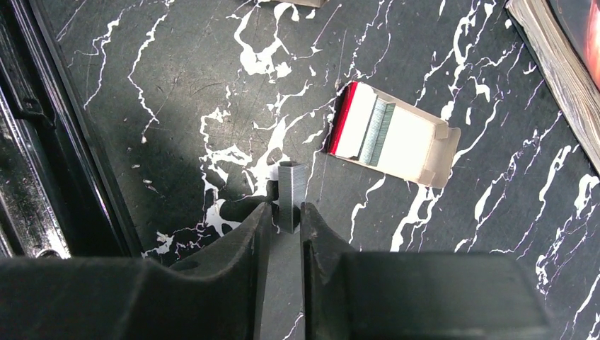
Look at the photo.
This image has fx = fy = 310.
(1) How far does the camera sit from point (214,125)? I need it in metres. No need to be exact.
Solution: 0.14 m from the camera.
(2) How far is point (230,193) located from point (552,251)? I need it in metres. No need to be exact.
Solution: Looks like 0.28 m.
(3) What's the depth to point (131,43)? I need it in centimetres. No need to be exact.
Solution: Around 12 cm.
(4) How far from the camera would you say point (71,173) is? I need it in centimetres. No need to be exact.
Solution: That's 11 cm.
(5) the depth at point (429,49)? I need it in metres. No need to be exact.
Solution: 0.18 m or so.
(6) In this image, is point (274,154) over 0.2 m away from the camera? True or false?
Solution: false
